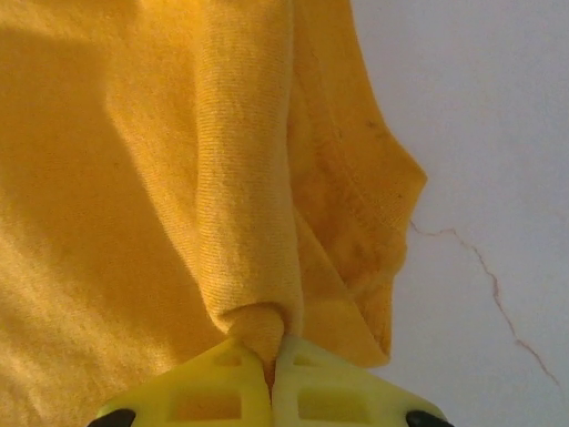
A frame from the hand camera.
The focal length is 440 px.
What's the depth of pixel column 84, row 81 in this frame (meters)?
0.138 meters from the camera.

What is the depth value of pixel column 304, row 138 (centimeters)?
The depth is 14.1 centimeters.

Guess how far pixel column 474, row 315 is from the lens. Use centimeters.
I'd say 15.9 centimeters.

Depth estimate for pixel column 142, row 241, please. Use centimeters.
I'd say 14.0 centimeters.

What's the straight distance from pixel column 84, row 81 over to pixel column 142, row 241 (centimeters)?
Estimated: 5.6 centimeters.

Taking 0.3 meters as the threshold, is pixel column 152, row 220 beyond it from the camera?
no

